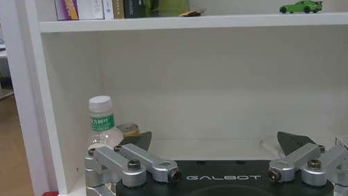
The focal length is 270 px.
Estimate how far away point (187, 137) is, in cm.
76.9
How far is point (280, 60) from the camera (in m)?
0.71
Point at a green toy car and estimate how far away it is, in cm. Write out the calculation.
Location: (301, 7)
Edge pixels: (281, 7), (322, 7)
Apparent span = 322 - 281 = 41 px
True span ≈ 7.7 cm
Distance from the camera = focal length × true span / apparent span = 270 × 7.7 / 41 = 50.7 cm
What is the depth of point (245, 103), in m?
0.74
